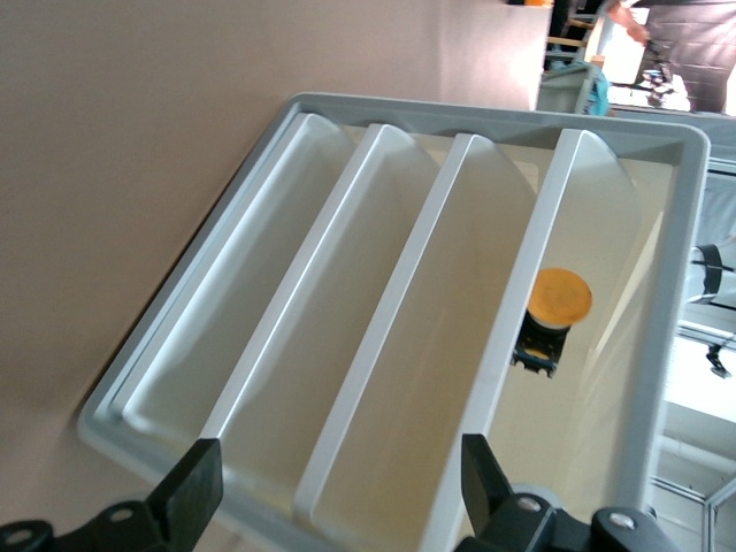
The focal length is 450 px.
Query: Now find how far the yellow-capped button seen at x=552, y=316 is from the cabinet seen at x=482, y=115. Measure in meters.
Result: ~0.142 meters
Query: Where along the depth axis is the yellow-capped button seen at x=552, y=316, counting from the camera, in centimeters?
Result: ~24.9 centimeters
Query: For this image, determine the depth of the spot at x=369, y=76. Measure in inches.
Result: ~18.4 inches
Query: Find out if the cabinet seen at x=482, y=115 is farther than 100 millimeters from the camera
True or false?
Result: True
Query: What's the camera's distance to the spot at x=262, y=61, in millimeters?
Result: ~329 millimeters
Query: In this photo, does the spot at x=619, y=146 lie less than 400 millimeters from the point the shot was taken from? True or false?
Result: True
